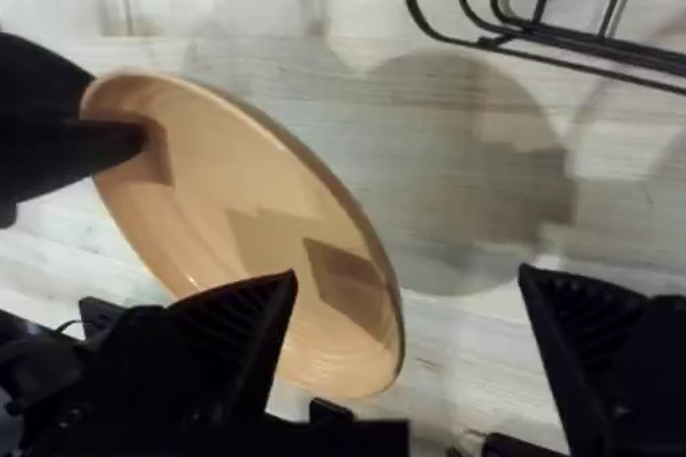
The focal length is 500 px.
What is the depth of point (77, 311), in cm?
62.3
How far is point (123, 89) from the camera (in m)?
0.192
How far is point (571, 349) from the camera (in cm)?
13.8
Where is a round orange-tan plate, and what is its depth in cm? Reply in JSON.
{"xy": [234, 210], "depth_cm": 23.0}
